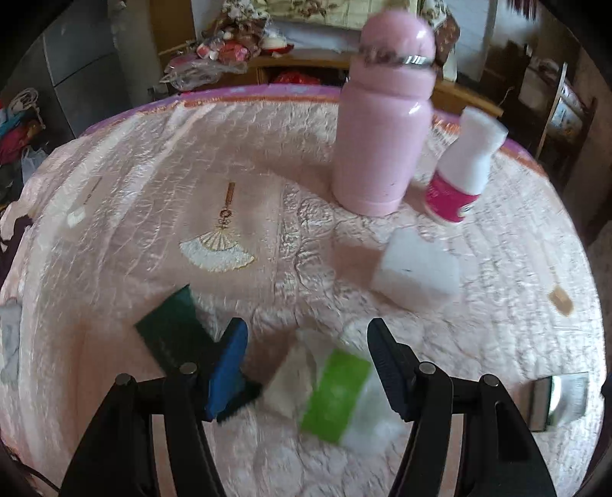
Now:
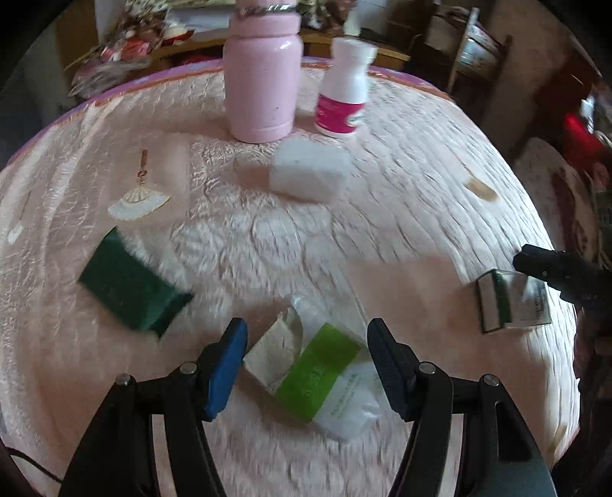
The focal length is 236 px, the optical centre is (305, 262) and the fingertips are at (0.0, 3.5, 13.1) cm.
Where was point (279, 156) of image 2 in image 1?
[389, 255]
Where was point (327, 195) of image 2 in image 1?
[426, 309]
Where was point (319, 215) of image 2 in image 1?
[413, 332]
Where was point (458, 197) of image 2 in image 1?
[540, 313]
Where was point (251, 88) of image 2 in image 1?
[369, 154]
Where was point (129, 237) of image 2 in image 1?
[202, 299]
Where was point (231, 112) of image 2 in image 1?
[339, 171]
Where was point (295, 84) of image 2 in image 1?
[415, 158]
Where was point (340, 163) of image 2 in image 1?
[450, 279]
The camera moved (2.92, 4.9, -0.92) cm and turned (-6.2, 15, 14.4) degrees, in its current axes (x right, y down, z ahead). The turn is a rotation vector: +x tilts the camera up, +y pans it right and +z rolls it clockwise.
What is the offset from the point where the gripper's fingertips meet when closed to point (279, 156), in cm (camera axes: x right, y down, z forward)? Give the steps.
In image 1: (389, 255)
Lens distortion: too large to triangulate
Depth ~ 15.5 cm
Right of the camera ~ -1.9 cm
Down from the camera ~ -7.5 cm
Offset = (right, down, depth) - fingertips = (-1.9, -7.5, 15.5) - (0.0, 3.5, 13.1) = (-1.9, -11.0, 2.4) cm
Between the fingers? no
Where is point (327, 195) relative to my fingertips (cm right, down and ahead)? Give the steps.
In image 1: (426, 309)
Lens distortion: large, but it has little effect on this depth
With the camera's turn undone = (426, 309) rotated by (6.2, -15, -14.4) degrees = (359, 259)
Disparity in y = 259 - 195 = 64 px
Pixels from centre = 259 - 262 = -3 px
Depth = (focal length * move down - pixels from centre * move ahead) / disparity = (236 * 4.9 - (-3) * (-0.92)) / 64 = (1156.4 - 2.76) / 64 = 1153.64 / 64 = 18.0 cm
Right of the camera ~ 1.8 cm
Down from the camera ~ -5.3 cm
Offset = (right, down, depth) - fingertips = (1.8, -5.3, 18.0) - (0.0, 3.5, 13.1) = (1.8, -8.8, 4.9) cm
Between the fingers? no
